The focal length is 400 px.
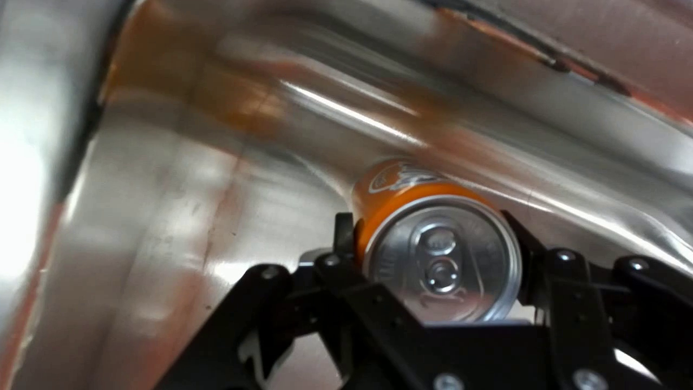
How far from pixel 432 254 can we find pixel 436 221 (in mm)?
12

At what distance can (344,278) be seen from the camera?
0.374 feet

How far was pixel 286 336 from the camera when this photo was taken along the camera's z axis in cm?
11.9

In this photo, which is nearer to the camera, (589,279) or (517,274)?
(589,279)

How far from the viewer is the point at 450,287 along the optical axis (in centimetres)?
13.9

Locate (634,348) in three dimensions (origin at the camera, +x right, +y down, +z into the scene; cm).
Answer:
(8.4, 4.4, 11.7)

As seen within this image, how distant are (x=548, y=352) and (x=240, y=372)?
64 millimetres

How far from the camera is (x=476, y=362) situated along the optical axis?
85 millimetres

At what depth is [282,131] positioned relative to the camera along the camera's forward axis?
0.192 metres

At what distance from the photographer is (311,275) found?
125mm

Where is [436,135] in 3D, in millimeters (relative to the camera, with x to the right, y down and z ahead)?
(42, -30, 194)

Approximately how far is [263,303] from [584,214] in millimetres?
179

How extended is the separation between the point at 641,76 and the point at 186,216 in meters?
0.187

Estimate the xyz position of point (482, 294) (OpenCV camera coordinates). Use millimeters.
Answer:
(47, 34, 139)

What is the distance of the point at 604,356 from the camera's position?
76 mm

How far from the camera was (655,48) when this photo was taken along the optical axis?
0.116 metres

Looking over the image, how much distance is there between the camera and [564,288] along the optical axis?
0.331 ft

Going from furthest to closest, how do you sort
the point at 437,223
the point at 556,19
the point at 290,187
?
the point at 290,187 → the point at 437,223 → the point at 556,19

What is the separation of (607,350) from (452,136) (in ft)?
0.428

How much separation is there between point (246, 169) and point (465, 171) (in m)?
0.110

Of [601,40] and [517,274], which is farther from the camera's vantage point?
[517,274]

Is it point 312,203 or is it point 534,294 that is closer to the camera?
point 534,294

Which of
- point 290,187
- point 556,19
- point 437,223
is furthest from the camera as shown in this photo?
point 290,187
